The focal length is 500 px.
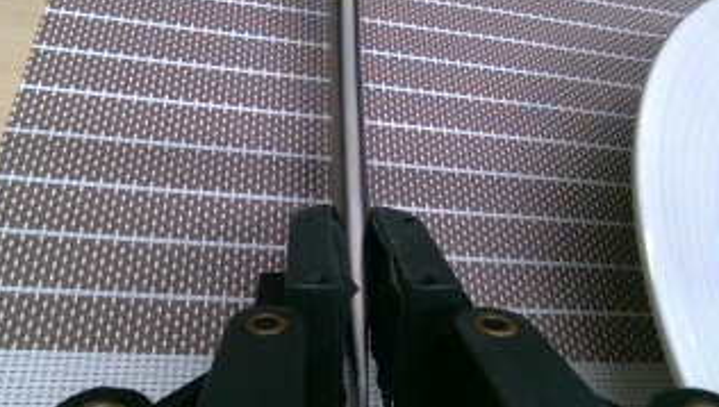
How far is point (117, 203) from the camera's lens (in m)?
0.107

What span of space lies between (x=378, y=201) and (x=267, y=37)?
0.059 meters

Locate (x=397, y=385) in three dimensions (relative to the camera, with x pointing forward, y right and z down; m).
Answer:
(0.080, 0.006, 0.029)

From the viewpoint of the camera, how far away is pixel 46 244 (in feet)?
0.325

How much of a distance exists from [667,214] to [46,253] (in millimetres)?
126

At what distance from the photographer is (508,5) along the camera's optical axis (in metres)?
0.175

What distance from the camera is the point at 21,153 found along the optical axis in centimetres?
10.6

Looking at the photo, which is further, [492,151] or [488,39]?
[488,39]

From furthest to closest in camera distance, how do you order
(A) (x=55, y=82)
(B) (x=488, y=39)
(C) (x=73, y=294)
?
(B) (x=488, y=39) → (A) (x=55, y=82) → (C) (x=73, y=294)

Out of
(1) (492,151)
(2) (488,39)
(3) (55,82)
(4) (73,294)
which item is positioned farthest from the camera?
(2) (488,39)

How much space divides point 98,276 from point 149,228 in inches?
0.58

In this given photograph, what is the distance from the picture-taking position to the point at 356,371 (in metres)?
0.087

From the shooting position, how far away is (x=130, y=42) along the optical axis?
0.128 m

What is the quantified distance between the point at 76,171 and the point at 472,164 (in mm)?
100

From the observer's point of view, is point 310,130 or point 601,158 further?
point 601,158

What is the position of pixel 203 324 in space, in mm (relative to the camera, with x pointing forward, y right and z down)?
(101, -33, 25)

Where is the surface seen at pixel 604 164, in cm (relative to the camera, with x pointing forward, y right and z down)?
(15.2, 7.1, -1.1)

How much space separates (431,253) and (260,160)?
0.182 ft

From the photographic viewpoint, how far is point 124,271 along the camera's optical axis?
0.101m

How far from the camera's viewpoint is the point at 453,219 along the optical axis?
5.08 inches

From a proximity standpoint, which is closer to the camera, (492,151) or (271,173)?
(271,173)

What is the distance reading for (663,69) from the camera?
0.393 feet
